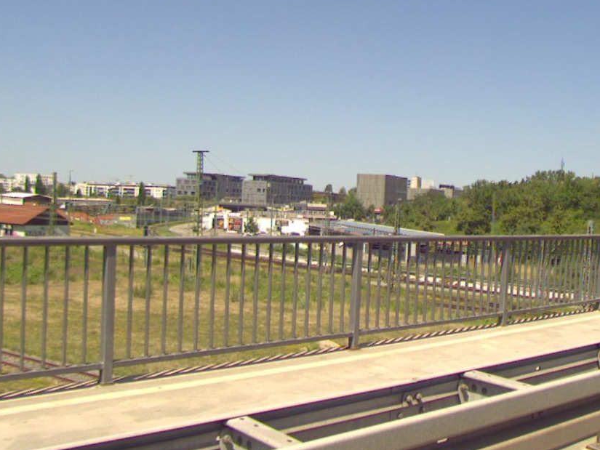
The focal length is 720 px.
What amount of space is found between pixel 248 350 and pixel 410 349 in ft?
35.5

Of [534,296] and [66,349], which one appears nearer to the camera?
[534,296]

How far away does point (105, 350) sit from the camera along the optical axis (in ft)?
145

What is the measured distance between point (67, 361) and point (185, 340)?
8151 millimetres

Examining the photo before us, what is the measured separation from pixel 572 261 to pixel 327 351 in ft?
121

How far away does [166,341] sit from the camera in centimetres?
4685

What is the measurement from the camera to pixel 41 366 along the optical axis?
41.0 meters

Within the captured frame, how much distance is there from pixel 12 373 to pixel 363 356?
20164 millimetres

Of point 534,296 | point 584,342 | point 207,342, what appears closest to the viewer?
point 584,342

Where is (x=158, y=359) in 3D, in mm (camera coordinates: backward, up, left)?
(-41911, -7449, 8088)

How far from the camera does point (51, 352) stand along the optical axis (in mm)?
43584

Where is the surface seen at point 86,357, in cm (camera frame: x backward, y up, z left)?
(-4230, -739, 1230)

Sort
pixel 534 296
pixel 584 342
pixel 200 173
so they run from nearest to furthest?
pixel 584 342
pixel 534 296
pixel 200 173

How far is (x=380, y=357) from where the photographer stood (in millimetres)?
45004

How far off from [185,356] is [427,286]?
3735 cm

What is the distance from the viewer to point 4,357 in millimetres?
43301

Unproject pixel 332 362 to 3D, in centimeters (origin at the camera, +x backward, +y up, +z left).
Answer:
(-4320, -791, -199)

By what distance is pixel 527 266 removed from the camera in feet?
27.1

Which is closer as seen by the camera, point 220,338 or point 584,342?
point 584,342

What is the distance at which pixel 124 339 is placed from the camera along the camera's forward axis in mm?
46051

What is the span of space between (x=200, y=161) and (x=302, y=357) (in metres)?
37.4

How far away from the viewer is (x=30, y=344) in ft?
151
